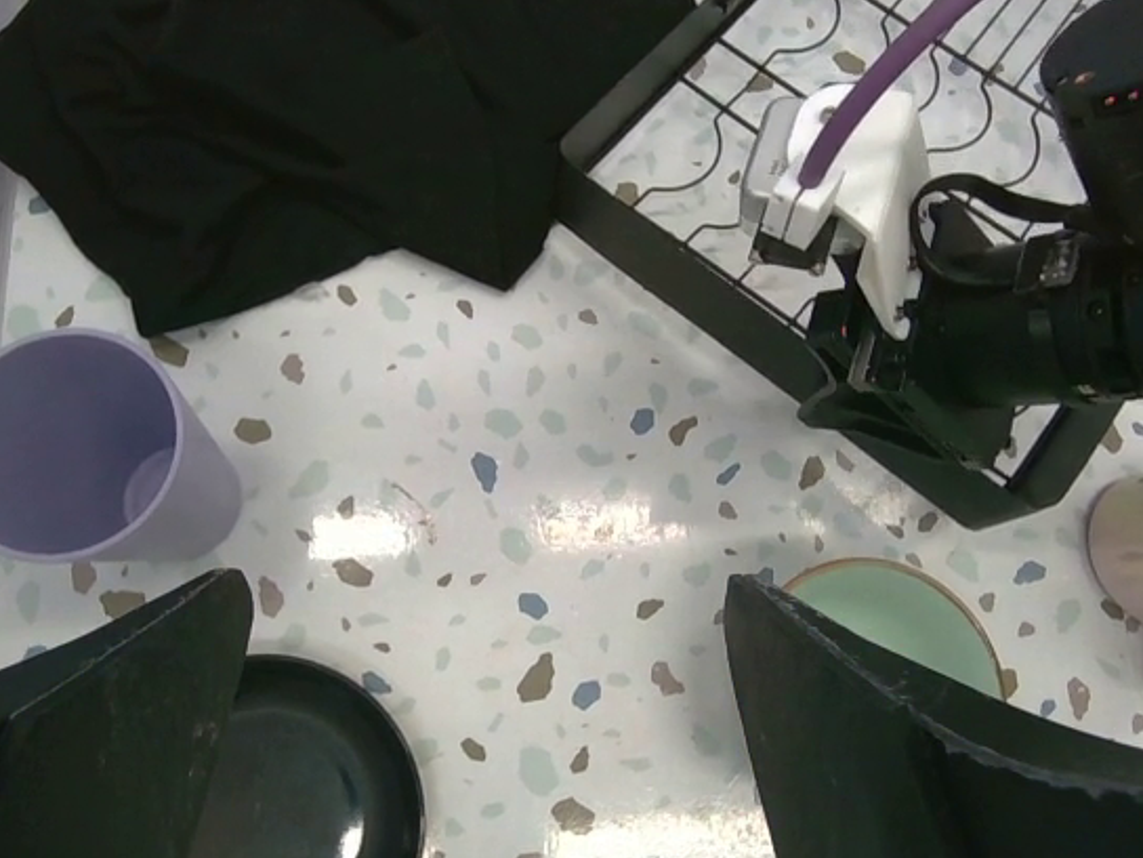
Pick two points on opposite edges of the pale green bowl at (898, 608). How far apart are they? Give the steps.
Real size ~ 8.7 cm
Opposite edges: (818, 568), (995, 656)
Size in the image = sqrt((995 - 818)**2 + (656 - 568)**2) = 198 px
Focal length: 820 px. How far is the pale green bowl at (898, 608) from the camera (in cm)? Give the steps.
Distance = focal length * real size / size in the image = 820 * 8.7 / 198 = 36.0 cm
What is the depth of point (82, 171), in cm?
43.0
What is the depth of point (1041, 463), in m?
0.389
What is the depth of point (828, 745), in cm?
9.7
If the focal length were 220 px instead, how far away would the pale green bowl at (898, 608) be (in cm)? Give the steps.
Distance = focal length * real size / size in the image = 220 * 8.7 / 198 = 9.7 cm
